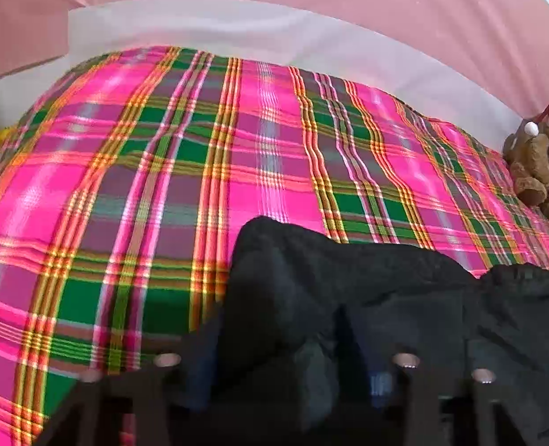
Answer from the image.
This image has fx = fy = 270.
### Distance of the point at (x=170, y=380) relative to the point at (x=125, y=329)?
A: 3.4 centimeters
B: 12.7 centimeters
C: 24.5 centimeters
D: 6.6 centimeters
B

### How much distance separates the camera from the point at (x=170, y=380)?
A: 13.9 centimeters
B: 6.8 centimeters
B

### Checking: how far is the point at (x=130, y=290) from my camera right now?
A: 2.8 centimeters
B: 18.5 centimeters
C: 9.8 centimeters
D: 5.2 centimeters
B

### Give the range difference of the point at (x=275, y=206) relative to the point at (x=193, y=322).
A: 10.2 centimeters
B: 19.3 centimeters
A

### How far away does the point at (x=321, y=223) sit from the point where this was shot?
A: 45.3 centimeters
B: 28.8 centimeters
B

